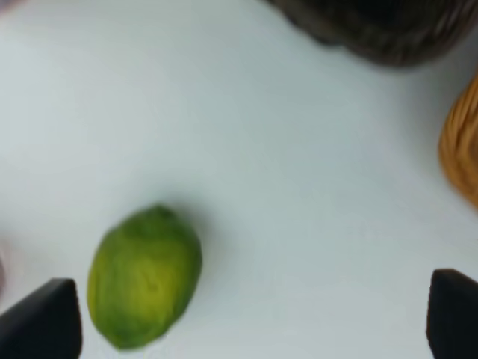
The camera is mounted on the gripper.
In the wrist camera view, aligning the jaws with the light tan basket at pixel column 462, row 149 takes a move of 111 millimetres right and 0 millimetres up.
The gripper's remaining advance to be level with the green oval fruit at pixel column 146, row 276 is 96 millimetres.
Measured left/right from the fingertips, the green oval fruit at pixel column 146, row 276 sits 51 millimetres left.
